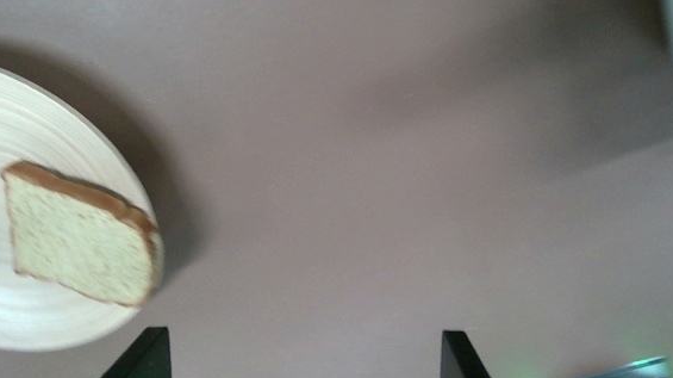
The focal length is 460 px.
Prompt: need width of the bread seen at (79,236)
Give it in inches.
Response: About 5.6in

